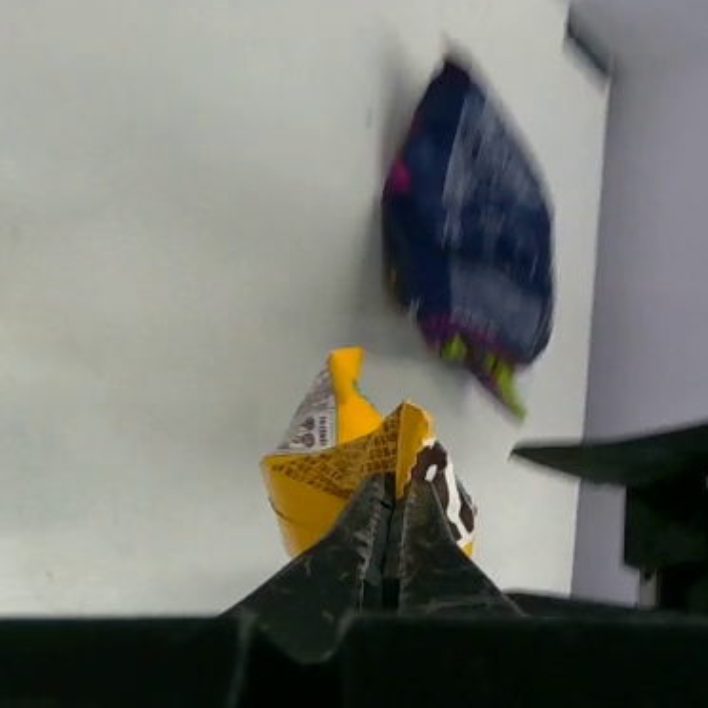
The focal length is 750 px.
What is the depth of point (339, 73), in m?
0.466
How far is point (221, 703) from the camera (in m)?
0.039
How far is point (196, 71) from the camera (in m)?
0.380
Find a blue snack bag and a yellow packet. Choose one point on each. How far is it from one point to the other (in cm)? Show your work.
Blue snack bag: at (465, 195), depth ≈ 50.4 cm
Yellow packet: at (337, 442), depth ≈ 16.5 cm
Gap in the image plane ≈ 15.9 cm
Depth gap = 50.4 - 16.5 = 33.9 cm
Straight-line distance = sqrt(gap in the image plane^2 + depth gap^2) = sqrt(15.9^2 + 33.9^2) = 37.4 cm
